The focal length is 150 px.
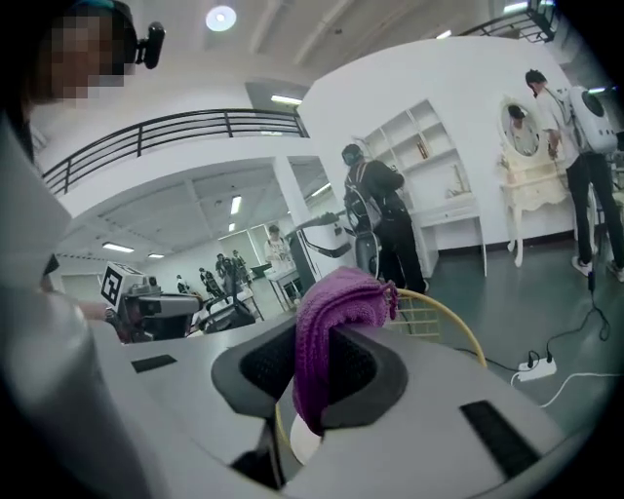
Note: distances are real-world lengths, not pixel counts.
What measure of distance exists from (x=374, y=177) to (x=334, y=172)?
1651 millimetres

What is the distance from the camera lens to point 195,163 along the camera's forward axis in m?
1.561

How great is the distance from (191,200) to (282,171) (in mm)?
2173

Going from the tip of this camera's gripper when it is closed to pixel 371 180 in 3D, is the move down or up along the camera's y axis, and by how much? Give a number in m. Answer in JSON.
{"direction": "up", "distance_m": 0.574}

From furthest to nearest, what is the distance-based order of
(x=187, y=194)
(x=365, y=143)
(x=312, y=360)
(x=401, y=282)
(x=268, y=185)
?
(x=268, y=185) > (x=187, y=194) > (x=365, y=143) > (x=401, y=282) > (x=312, y=360)

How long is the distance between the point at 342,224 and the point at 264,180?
2.700 metres

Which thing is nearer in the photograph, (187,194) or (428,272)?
(428,272)

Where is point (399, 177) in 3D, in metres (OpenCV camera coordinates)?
(0.723, -0.557, 1.078)

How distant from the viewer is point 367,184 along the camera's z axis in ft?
3.731

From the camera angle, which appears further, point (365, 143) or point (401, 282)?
point (365, 143)

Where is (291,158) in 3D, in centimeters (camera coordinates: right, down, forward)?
(-40.9, -157.6, 247.3)

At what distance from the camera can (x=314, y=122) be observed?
243.3 cm

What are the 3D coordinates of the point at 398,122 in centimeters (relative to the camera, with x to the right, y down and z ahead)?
(105.4, -151.2, 136.6)

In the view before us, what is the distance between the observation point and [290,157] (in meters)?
2.431

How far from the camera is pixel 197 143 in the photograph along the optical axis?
61.07 inches

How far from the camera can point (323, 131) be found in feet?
7.744

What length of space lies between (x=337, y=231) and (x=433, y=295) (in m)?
1.215

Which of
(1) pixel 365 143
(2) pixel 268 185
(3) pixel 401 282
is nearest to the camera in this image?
(3) pixel 401 282

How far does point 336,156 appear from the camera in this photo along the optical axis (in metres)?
2.356

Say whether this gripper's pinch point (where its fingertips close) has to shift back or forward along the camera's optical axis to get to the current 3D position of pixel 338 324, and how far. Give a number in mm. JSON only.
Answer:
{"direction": "back", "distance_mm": 23}

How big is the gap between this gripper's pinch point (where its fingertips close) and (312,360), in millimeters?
35

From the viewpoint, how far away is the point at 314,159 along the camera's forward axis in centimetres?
280.9

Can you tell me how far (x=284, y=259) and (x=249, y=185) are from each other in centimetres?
226.7

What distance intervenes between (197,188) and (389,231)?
10.954ft

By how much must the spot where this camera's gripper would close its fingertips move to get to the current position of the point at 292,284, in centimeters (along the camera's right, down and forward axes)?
(-32.5, 60.3, 224.2)

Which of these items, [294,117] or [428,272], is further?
[294,117]

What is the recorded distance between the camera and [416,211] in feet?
4.326
